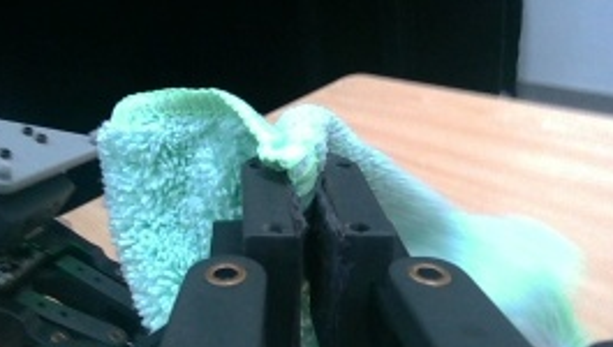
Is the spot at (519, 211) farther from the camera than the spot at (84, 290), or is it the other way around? The spot at (519, 211)
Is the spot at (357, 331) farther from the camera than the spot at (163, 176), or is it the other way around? The spot at (163, 176)
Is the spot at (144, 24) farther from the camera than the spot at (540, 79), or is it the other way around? The spot at (540, 79)
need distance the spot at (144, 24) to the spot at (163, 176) 95.4 centimeters
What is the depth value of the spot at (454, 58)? 170.8 centimeters
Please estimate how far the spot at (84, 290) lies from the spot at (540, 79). 193.1 centimeters
